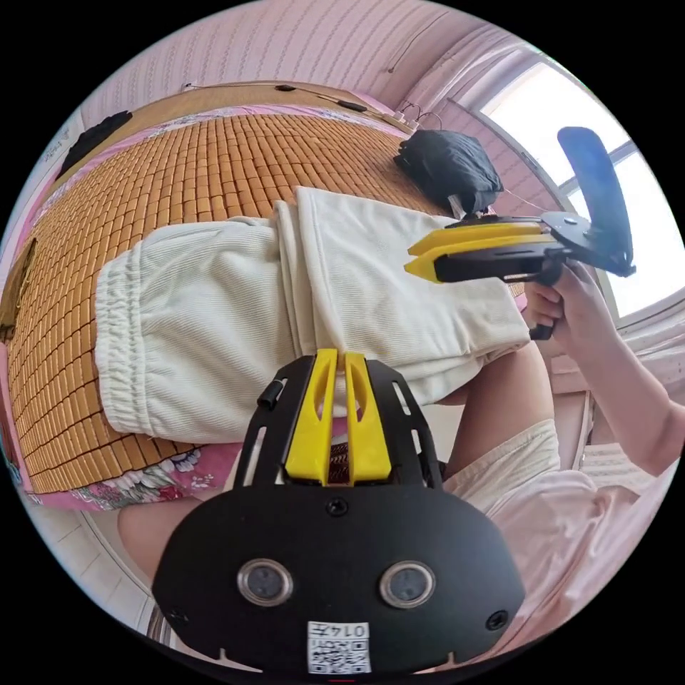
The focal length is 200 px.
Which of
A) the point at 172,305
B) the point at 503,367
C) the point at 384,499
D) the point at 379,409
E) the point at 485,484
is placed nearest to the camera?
the point at 384,499

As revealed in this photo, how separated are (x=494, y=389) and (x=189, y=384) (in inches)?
16.91

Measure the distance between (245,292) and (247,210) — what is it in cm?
18.9

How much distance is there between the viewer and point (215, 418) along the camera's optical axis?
144 millimetres

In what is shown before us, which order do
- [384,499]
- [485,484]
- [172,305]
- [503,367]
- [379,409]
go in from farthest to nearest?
[503,367] → [485,484] → [172,305] → [379,409] → [384,499]

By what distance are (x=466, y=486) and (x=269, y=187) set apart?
57.0 cm

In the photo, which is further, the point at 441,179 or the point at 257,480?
the point at 441,179

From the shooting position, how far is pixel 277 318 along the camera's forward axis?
6.80 inches

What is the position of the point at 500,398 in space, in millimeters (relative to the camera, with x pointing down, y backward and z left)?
(83, -277, -267)

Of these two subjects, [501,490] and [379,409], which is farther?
[501,490]

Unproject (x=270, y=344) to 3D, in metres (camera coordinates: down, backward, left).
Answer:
(-0.005, -0.173, 0.066)

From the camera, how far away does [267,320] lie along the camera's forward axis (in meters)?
0.170

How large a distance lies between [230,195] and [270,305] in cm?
25.3

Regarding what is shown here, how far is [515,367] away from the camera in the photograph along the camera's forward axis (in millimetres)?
290

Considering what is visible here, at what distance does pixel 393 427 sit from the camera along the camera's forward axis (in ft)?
0.247

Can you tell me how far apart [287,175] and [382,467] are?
44.5cm

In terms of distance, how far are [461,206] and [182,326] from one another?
642mm

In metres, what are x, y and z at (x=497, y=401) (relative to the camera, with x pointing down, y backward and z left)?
(0.088, -0.278, -0.262)

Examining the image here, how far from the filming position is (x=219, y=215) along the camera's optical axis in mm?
225

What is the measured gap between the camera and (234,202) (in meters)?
0.238

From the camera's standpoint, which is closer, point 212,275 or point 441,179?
point 212,275

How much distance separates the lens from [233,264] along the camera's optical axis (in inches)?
6.22

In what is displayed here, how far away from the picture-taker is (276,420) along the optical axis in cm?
7.5
